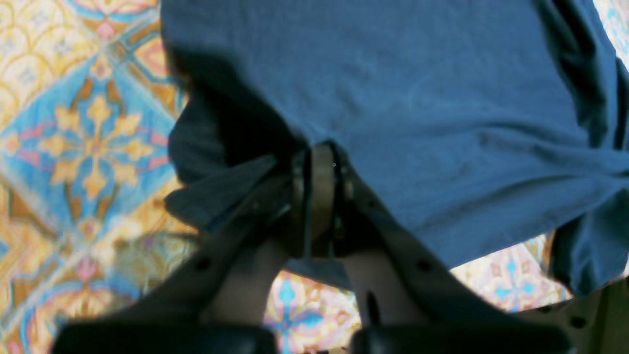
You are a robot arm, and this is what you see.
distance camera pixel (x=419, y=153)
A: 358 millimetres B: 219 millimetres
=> B: 219 millimetres
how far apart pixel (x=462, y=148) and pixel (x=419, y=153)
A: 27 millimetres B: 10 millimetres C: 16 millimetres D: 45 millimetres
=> D: 45 millimetres
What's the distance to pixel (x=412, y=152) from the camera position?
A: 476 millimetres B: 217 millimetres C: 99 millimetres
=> B: 217 millimetres
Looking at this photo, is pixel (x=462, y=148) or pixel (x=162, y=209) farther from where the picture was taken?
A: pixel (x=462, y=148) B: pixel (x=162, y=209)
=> A: pixel (x=462, y=148)
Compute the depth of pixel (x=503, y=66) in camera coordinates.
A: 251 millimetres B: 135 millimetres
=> A: 251 millimetres
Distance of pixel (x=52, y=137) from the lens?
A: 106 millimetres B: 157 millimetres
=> B: 157 millimetres
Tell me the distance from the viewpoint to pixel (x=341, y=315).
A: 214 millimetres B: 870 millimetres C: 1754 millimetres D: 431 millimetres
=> A: 214 millimetres
